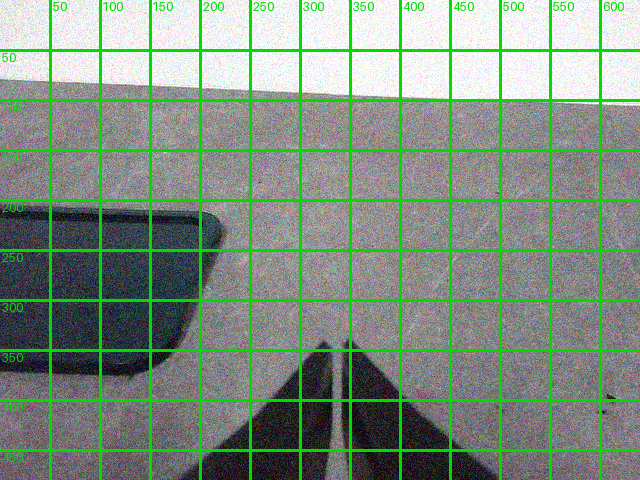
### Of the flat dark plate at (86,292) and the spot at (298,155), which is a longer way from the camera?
The spot at (298,155).

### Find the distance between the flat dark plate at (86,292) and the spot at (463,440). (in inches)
10 inches.

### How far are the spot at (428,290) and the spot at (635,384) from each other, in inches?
5 inches.

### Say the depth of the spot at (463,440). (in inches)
9 inches.

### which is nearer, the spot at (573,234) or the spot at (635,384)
The spot at (635,384).

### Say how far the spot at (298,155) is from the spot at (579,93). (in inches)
17 inches.

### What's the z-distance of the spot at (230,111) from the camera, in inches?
24 inches.

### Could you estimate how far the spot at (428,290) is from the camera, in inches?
13 inches.

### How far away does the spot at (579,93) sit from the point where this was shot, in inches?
26 inches.

